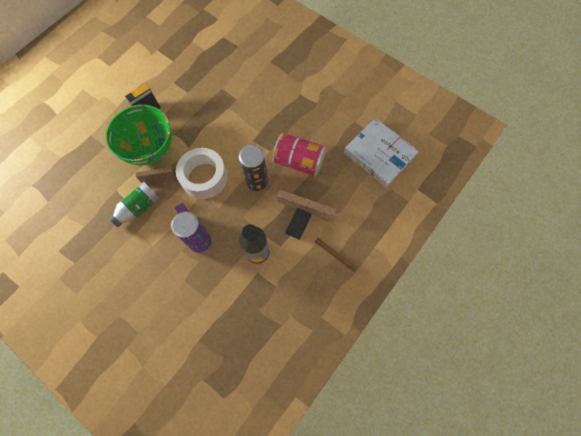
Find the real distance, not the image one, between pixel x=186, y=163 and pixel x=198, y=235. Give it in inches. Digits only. 8.3
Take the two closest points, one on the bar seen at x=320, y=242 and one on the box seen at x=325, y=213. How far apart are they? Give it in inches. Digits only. 2.0
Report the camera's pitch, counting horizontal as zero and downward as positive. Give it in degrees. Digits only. 71
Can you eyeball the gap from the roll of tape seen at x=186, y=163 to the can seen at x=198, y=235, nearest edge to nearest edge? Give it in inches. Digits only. 3.1
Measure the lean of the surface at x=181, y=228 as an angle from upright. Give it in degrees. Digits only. 89
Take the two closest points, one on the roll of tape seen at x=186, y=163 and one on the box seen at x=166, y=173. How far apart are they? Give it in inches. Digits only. 0.3
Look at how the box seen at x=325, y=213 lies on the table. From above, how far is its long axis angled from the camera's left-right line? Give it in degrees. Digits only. 21
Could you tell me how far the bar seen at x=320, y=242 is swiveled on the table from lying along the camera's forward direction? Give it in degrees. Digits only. 49
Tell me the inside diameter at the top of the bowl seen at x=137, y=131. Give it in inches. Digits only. 5.6
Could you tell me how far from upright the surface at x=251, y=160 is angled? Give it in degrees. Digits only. 87
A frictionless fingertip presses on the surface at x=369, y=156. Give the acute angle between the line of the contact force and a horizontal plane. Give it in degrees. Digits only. 90
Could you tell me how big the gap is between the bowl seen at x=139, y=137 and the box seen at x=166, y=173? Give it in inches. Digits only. 0.7
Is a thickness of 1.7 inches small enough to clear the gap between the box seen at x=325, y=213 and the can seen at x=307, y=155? Yes.
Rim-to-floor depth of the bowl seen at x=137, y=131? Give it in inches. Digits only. 3.0
